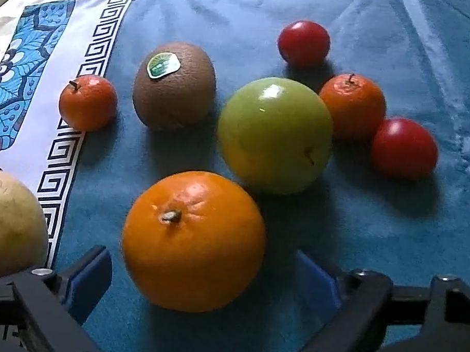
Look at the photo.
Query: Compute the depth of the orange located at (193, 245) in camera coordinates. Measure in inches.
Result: 5.2 inches
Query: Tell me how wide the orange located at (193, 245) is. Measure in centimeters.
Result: 5.3 centimeters
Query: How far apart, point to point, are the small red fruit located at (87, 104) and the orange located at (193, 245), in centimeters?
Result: 13.8 centimeters
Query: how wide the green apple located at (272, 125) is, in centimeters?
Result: 5.2 centimeters
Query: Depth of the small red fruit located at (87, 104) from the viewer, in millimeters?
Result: 232 millimeters
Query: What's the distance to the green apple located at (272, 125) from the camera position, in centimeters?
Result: 16.2 centimeters
